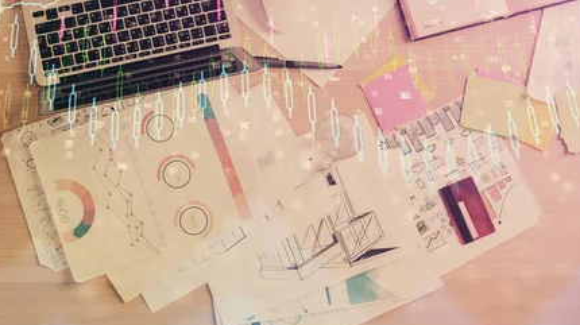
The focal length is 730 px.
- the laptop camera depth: 1011 millimetres.
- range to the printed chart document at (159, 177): 991 millimetres.
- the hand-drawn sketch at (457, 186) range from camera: 1009 millimetres.
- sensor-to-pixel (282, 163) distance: 1001 millimetres.
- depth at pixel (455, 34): 1041 millimetres.
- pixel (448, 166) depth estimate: 1014 millimetres.
